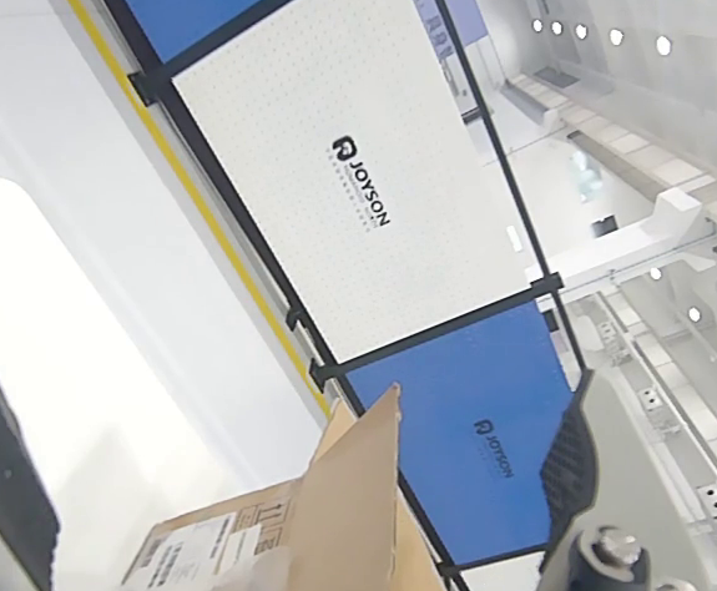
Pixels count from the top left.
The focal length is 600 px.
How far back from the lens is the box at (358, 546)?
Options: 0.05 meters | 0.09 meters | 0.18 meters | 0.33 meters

0.33 meters

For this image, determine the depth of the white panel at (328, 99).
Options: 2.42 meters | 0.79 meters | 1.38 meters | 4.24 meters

2.42 meters

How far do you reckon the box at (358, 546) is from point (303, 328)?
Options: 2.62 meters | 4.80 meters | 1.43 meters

2.62 meters

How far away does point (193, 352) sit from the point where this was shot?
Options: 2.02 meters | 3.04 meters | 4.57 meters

2.02 meters

